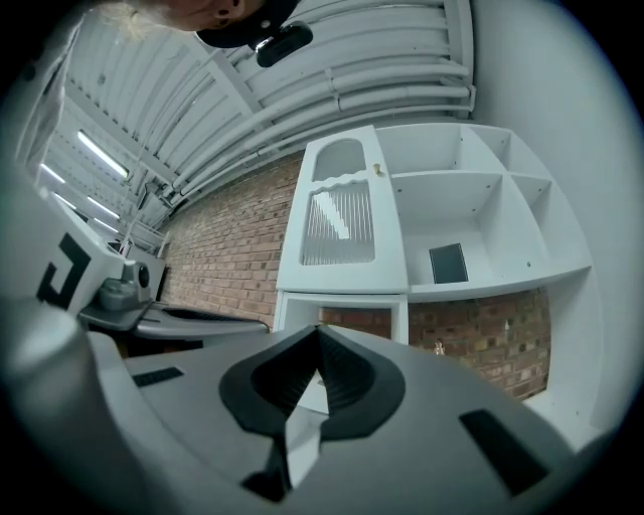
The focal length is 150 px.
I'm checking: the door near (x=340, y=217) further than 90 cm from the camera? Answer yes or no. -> no
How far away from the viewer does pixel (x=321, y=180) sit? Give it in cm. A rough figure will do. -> about 47 cm
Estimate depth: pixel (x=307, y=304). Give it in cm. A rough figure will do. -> about 45 cm
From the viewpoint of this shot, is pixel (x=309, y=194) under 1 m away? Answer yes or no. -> yes
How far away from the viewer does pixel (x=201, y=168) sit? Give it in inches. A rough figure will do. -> about 67 in
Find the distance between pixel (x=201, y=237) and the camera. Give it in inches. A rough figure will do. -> about 51 in
